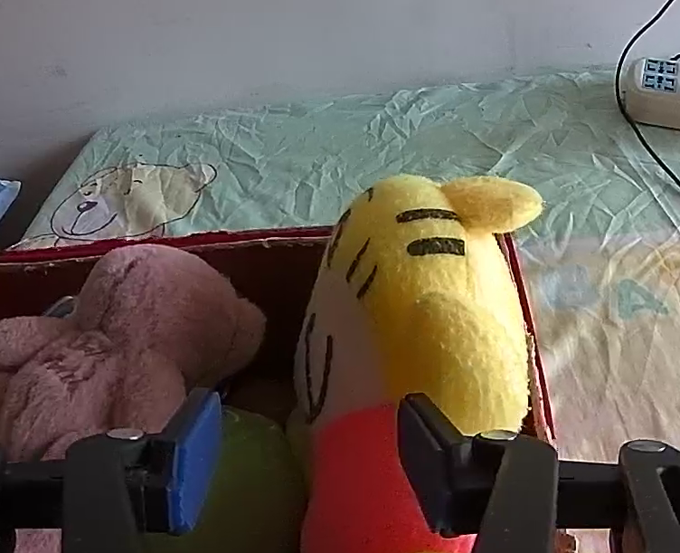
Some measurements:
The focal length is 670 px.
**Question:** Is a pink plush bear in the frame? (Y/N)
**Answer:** Y

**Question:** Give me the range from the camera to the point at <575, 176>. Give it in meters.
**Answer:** roughly 0.530 m

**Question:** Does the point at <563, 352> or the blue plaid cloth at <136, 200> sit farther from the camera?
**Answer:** I can't see the blue plaid cloth here.

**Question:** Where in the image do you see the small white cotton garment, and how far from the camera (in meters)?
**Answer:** I don't see a small white cotton garment.

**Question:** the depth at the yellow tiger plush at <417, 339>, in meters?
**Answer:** roughly 0.178 m

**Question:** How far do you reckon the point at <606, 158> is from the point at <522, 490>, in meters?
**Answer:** roughly 0.525 m

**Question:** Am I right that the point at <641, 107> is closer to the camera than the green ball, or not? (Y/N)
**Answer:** N

